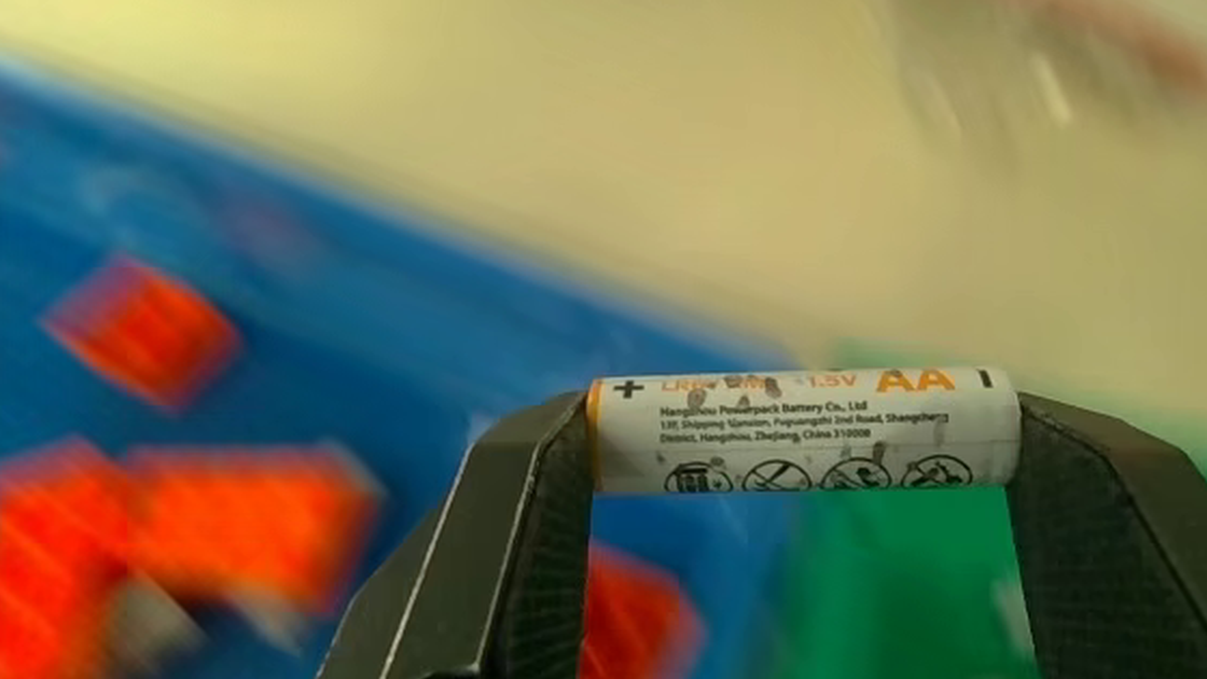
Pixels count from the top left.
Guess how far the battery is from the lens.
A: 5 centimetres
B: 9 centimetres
B
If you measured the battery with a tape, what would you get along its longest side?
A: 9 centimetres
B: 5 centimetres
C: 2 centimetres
B
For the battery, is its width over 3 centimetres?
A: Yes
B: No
B
